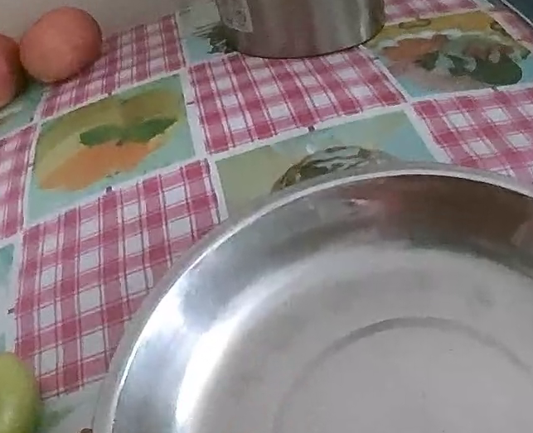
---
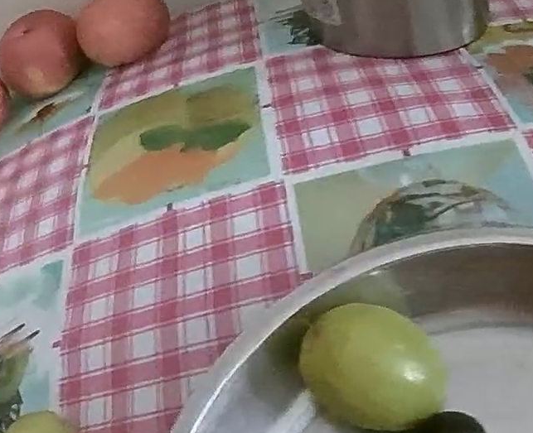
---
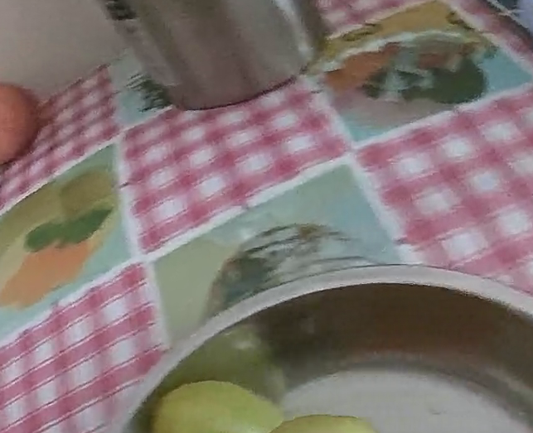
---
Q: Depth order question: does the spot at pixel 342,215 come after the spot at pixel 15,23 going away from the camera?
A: No
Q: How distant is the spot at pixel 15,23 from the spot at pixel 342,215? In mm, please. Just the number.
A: 351
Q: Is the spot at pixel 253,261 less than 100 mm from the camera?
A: No
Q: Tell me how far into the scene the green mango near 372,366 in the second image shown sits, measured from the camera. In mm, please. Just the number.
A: 147
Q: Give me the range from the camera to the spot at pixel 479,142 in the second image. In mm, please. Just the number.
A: 244
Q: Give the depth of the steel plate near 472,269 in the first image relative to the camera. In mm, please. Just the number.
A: 213
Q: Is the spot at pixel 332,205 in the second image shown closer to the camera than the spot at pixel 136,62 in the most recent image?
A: Yes
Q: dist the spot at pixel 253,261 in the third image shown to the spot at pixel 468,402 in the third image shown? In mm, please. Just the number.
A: 121
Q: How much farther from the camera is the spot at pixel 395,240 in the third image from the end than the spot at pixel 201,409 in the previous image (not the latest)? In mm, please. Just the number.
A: 66
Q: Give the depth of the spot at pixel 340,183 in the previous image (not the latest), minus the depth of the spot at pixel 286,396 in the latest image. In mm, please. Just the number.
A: 54
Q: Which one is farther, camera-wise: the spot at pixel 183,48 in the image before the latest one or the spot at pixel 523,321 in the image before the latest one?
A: spot at pixel 183,48 in the image before the latest one
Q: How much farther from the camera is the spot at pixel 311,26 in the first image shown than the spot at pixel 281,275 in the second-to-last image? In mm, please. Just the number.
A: 128
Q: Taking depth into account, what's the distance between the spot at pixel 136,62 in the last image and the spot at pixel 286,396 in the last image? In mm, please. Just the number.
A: 331
